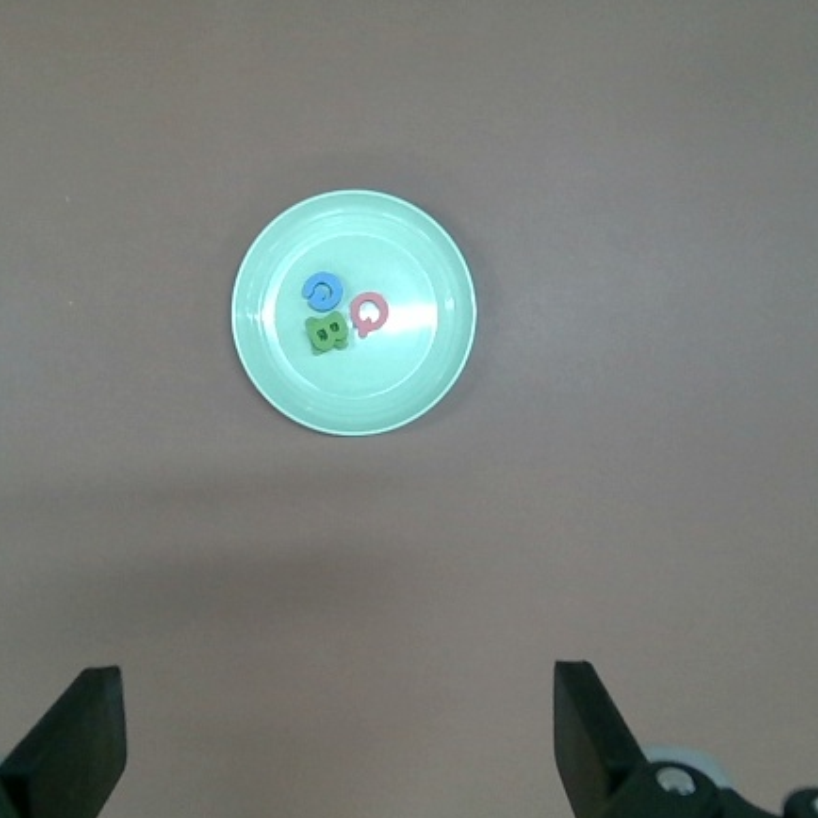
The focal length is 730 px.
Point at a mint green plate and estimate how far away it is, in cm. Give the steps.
Location: (364, 387)
Opposite edges: (232, 312), (475, 312)
Apparent size = 475 − 232 = 243 px
Physical size ≈ 19.8 cm
Depth = focal length × physical size ÷ apparent size = 730 × 19.8 ÷ 243 = 59.5 cm
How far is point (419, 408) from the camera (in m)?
0.595
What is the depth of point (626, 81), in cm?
60.3
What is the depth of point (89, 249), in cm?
61.6
